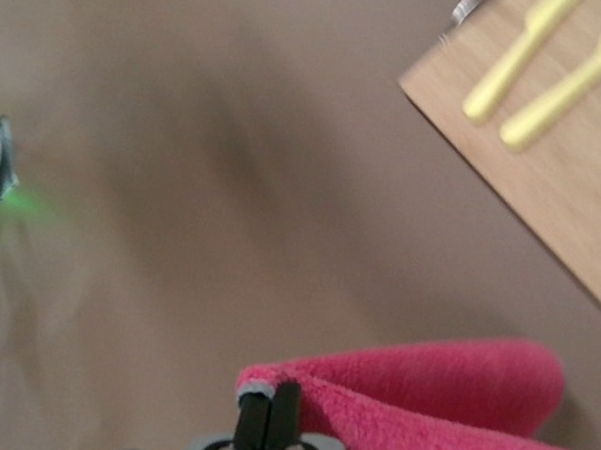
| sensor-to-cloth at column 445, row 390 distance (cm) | 23.4 |
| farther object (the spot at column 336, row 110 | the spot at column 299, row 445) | spot at column 336, row 110 |
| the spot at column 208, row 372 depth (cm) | 59.3 |
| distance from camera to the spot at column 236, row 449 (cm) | 12.0 |
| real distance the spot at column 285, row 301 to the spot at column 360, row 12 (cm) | 35.0 |
